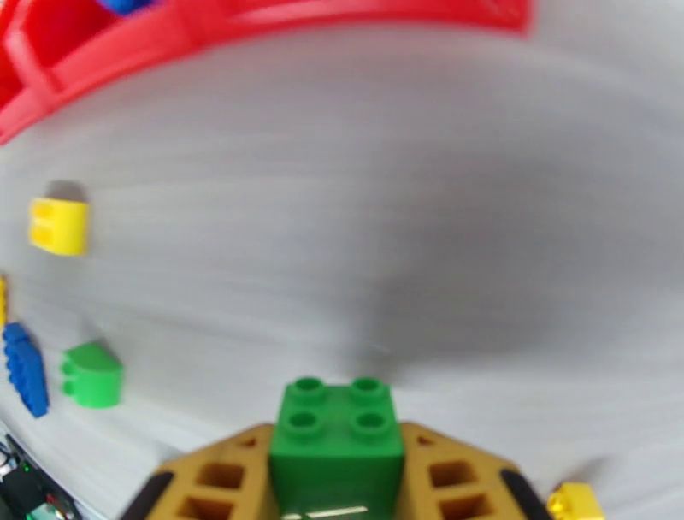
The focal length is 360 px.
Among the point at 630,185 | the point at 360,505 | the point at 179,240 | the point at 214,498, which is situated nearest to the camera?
the point at 214,498

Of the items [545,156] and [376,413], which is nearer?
[376,413]

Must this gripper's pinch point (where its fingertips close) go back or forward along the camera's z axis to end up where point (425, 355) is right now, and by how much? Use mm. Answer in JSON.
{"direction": "forward", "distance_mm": 44}

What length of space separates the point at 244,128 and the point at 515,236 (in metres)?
0.118

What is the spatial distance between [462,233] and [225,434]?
0.486 feet

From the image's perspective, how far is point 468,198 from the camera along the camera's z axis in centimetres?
12.5

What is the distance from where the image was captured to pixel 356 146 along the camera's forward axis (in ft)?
0.435

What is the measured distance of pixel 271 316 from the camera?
5.82 inches

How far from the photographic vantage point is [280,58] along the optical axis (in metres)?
0.136

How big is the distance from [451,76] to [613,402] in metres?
0.160

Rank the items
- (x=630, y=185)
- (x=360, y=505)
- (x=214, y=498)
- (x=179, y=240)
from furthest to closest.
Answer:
1. (x=179, y=240)
2. (x=630, y=185)
3. (x=360, y=505)
4. (x=214, y=498)

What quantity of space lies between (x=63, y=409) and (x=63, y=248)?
15.5 cm

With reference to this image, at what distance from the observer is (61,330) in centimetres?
19.2

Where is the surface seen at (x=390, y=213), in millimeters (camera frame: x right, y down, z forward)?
(19, -18, 132)

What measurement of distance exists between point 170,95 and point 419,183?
0.129m

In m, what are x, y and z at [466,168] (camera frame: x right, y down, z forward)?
(0.047, -0.034, 0.124)

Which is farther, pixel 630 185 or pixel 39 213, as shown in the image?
pixel 39 213

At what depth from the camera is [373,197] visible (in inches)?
5.24

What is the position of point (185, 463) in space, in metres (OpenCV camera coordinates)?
(-0.034, 0.044, 0.064)

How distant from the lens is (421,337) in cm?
13.4

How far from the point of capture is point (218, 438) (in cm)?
16.3

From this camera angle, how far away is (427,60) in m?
0.122

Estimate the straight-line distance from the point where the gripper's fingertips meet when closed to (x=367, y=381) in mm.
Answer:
18

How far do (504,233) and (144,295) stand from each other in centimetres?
17.0

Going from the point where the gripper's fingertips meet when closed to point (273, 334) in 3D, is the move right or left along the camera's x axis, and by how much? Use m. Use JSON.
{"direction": "left", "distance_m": 0.030}

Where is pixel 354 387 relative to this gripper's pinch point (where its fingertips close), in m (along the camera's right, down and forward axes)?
(0.002, -0.015, 0.003)

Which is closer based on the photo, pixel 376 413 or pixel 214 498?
pixel 214 498
